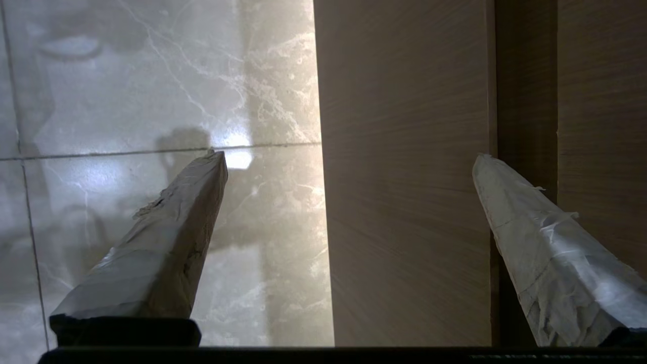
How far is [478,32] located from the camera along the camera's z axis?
156 millimetres

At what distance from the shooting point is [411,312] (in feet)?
0.780

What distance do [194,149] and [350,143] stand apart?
1.166 feet

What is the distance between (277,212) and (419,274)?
426mm

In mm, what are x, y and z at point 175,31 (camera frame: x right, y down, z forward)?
(-251, -259, 543)

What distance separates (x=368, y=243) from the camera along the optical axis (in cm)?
30.2

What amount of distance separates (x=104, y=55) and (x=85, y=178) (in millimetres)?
200

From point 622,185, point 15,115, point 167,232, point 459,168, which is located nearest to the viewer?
point 167,232

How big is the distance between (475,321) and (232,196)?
489 millimetres

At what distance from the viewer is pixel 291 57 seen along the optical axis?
61.0 cm

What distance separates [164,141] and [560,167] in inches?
22.23

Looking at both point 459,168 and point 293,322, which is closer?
point 459,168

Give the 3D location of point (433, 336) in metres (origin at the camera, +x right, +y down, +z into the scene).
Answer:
(0.072, 0.100, 0.213)

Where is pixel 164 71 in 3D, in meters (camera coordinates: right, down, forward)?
(-0.269, -0.191, 0.543)

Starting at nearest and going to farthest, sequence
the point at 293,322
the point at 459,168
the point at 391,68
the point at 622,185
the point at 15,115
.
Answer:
the point at 622,185 → the point at 459,168 → the point at 391,68 → the point at 15,115 → the point at 293,322

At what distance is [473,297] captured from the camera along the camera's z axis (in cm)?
17.5

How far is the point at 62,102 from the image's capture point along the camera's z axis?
19.84 inches

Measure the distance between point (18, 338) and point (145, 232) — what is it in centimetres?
66.3

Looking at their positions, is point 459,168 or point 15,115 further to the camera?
point 15,115

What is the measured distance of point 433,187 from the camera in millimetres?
200

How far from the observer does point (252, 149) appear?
0.598 meters

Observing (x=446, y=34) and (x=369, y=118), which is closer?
(x=446, y=34)

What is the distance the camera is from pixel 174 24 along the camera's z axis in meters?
0.542
